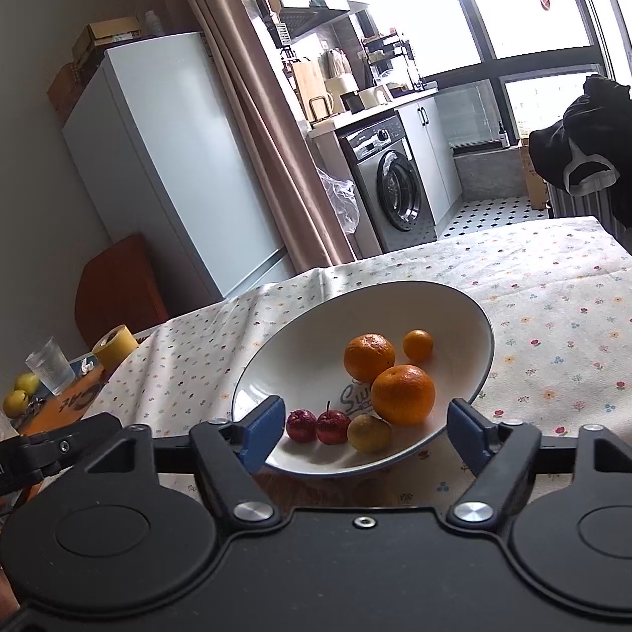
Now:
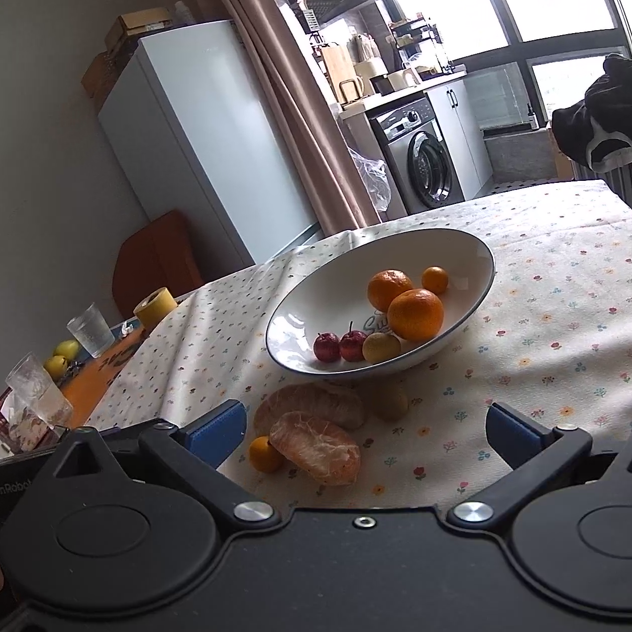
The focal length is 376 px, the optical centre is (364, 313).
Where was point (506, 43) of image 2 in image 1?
[479, 60]
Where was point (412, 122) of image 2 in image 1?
[382, 140]
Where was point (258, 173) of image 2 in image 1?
[223, 195]
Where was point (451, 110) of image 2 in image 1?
[421, 128]
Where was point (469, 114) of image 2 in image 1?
[439, 132]
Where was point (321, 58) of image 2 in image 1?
[292, 74]
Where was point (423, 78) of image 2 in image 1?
[394, 95]
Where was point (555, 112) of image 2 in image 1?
[532, 133]
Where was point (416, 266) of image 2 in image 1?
[397, 324]
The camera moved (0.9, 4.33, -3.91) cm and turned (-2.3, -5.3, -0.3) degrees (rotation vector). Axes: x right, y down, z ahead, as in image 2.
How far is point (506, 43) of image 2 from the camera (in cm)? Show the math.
In image 1: (479, 60)
Lens distortion: too large to triangulate
Depth by eye ≈ 198.5 cm
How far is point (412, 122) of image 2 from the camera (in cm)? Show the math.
In image 1: (382, 140)
Lens distortion: too large to triangulate
Depth by eye ≈ 172.3 cm
